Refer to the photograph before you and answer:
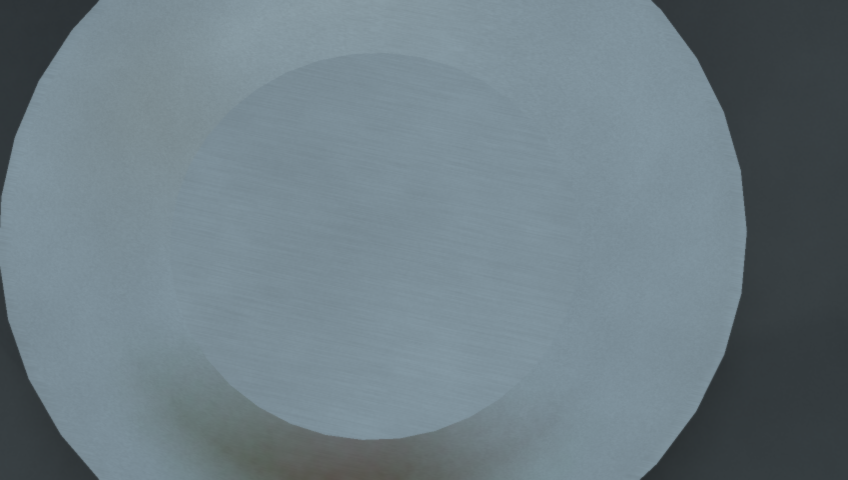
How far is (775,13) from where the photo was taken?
0.55 m

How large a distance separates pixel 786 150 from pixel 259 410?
167 millimetres

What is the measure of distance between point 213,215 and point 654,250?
123mm

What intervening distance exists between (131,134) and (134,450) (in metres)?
0.09

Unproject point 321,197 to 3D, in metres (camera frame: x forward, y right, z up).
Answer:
(0.526, -0.029, 0.012)

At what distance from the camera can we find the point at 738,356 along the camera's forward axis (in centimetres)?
51.5

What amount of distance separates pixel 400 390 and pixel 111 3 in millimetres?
135

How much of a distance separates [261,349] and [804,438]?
0.490ft

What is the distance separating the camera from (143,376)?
1.647ft

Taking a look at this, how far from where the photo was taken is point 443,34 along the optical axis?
0.54m

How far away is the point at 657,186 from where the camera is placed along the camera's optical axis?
1.694ft

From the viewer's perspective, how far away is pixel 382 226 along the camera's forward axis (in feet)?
1.72

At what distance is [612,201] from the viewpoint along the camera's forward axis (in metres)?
0.52

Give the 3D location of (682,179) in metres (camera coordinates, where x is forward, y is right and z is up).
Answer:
(0.513, 0.071, 0.017)

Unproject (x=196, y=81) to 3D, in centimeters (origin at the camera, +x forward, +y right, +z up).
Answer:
(53.3, -6.5, 4.5)

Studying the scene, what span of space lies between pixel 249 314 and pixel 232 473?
0.05 meters

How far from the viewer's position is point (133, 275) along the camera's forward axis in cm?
51.5

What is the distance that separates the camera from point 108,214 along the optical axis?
20.37 inches
